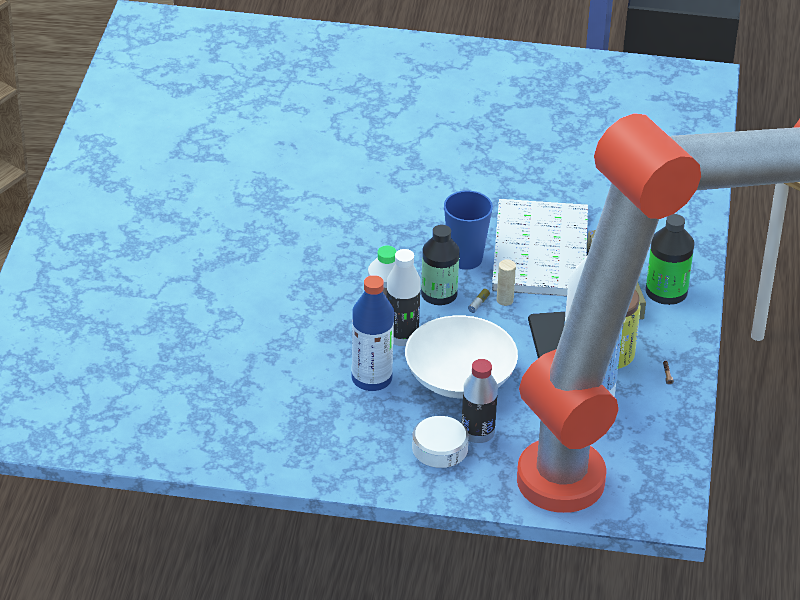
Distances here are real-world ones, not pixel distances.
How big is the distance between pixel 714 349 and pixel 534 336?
288 mm

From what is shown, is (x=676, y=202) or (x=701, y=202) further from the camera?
(x=701, y=202)

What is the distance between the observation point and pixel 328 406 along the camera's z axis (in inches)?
142.12

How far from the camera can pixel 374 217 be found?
12.991 feet

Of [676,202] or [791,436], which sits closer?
[676,202]

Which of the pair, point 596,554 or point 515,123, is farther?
point 596,554

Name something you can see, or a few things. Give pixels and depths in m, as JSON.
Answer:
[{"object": "bottle", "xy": [440, 267], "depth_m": 3.740}, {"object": "cup", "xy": [468, 225], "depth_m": 3.786}]

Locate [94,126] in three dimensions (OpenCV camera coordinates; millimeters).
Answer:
(-542, -308, 4135)

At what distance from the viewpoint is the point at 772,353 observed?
16.274ft

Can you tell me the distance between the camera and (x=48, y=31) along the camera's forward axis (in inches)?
187.46

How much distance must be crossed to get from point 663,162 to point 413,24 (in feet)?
9.27

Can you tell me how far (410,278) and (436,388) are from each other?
7.20 inches

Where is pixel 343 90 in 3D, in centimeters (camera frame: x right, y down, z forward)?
(-10.3, -38.0, 423.1)

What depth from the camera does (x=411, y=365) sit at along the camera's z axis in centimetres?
363.6

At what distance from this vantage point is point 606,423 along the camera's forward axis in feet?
11.06

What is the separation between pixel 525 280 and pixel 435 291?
155 mm

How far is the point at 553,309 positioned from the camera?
379.2 cm

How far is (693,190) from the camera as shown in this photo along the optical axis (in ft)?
10.36
